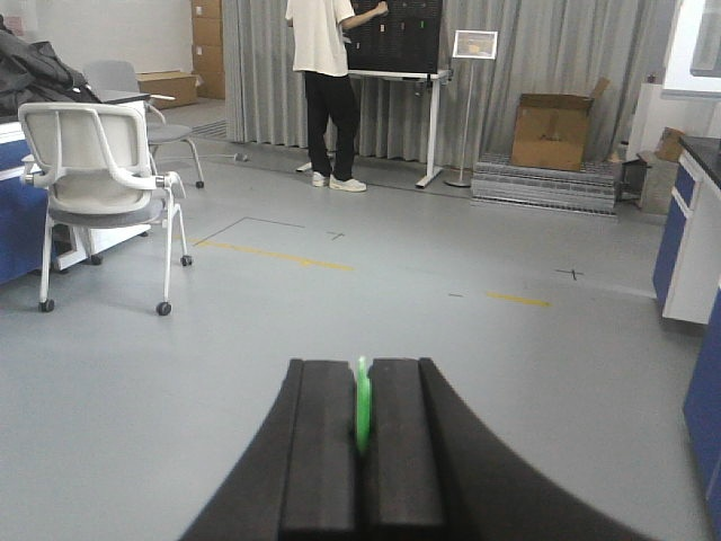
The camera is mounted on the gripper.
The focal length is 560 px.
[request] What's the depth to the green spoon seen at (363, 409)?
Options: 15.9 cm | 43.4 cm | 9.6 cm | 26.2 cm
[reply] 9.6 cm
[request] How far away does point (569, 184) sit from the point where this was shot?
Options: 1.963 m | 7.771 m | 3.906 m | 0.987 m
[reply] 3.906 m
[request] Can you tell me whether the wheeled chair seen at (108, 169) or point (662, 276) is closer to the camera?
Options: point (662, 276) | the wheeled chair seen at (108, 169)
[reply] the wheeled chair seen at (108, 169)
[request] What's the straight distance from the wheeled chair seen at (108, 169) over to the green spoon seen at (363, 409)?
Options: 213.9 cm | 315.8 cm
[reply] 213.9 cm
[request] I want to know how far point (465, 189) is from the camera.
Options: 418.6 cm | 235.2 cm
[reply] 418.6 cm
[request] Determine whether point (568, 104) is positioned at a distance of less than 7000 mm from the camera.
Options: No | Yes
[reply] Yes
